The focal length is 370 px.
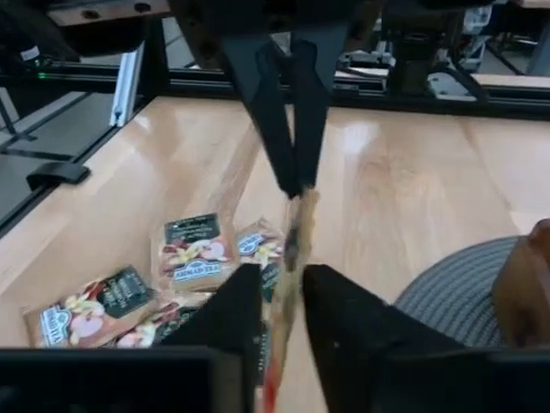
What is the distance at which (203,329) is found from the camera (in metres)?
0.064

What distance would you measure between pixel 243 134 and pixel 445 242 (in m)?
0.253

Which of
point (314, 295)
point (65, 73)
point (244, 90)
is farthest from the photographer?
point (65, 73)

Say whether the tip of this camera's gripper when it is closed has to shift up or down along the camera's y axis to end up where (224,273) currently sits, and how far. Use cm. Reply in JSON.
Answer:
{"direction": "down", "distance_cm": 2.8}

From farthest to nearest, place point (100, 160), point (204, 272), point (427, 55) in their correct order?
1. point (427, 55)
2. point (100, 160)
3. point (204, 272)

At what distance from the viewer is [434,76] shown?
20.53 inches

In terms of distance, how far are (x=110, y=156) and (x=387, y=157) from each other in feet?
0.995

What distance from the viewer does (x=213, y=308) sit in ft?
0.239

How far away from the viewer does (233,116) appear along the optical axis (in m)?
0.492

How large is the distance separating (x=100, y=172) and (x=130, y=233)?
11.2cm

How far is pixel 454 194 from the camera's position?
356 millimetres

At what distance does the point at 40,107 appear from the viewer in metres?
2.445

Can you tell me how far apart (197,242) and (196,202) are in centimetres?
6.3

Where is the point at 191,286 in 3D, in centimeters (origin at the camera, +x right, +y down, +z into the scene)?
(-5.7, 5.5, 25.1)

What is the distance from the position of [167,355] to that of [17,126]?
278.1cm

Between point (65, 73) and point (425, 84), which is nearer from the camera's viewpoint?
point (425, 84)

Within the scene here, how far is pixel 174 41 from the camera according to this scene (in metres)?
0.521

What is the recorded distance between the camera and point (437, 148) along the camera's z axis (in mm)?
429

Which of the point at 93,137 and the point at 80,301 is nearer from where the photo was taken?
the point at 80,301

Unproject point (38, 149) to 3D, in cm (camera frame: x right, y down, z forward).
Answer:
(-135.9, -32.6, 202.6)

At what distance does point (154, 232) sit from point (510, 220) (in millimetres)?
297

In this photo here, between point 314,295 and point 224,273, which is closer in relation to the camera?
point 314,295

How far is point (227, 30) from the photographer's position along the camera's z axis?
11.9cm

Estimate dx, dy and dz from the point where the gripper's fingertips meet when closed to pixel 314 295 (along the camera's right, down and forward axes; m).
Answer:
(0.008, 0.002, -0.018)

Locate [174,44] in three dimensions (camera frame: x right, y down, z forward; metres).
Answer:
(-0.144, -0.232, 0.522)

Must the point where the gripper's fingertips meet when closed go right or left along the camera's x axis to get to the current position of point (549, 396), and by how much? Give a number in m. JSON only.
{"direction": "right", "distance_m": 0.025}

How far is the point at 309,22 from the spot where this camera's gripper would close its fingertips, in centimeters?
7.9
